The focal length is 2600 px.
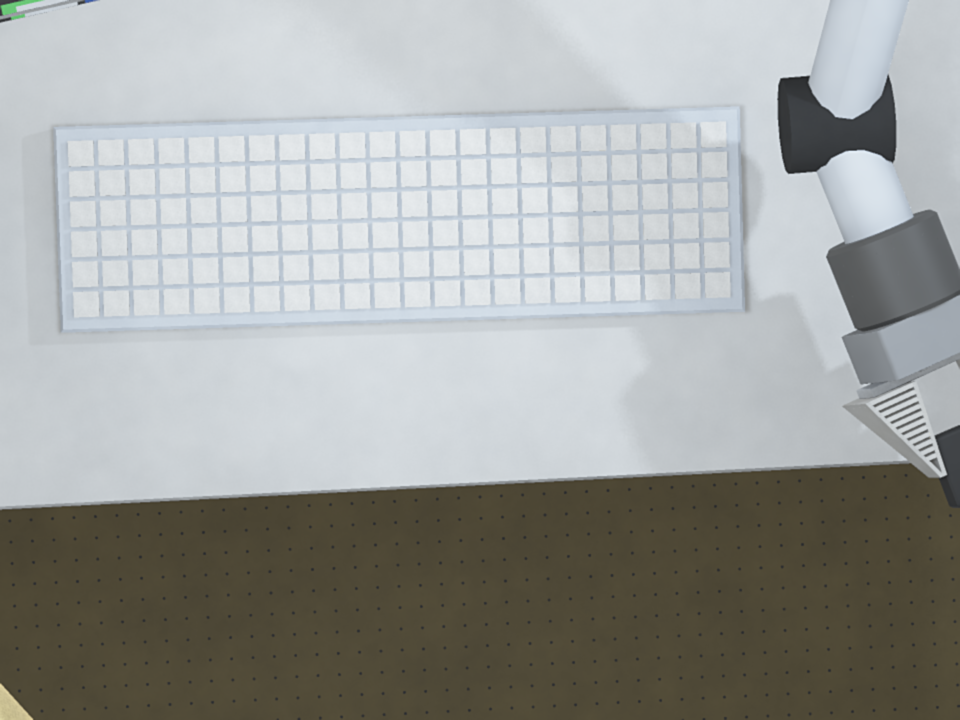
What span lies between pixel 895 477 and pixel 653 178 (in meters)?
0.913

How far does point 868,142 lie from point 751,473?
97.2cm

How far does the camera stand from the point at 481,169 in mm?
1641

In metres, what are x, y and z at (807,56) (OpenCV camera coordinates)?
(0.209, -0.193, 1.658)

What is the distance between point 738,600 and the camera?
8.144 feet

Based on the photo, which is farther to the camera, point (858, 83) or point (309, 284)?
point (309, 284)

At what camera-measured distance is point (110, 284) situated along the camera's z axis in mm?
1641

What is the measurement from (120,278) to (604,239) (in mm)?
306

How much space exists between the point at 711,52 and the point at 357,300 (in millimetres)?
275

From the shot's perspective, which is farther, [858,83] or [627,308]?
[627,308]

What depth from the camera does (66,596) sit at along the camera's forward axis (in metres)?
2.475

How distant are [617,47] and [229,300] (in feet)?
0.966

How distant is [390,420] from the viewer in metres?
1.663

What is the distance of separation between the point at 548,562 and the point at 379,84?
911mm

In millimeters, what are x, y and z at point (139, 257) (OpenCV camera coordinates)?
(-215, -65, 1643)

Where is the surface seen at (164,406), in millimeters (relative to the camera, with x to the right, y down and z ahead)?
(-201, 30, 1661)

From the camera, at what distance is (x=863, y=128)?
5.024 ft

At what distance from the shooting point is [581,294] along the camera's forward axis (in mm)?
1648

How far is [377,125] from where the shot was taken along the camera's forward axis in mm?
1642

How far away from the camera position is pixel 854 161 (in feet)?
5.048
